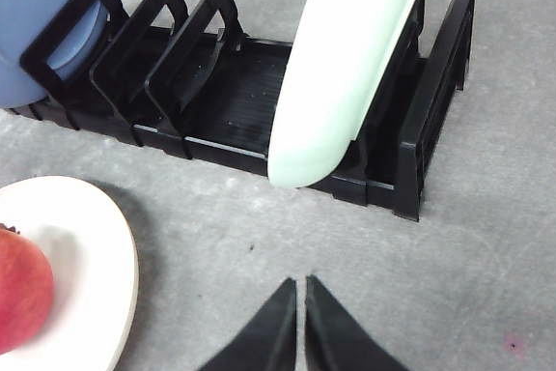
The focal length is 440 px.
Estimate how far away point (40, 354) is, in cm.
28.3
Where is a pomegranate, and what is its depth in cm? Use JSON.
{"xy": [17, 277], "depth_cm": 25.9}
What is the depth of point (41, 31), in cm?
33.2
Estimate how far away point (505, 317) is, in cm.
22.7
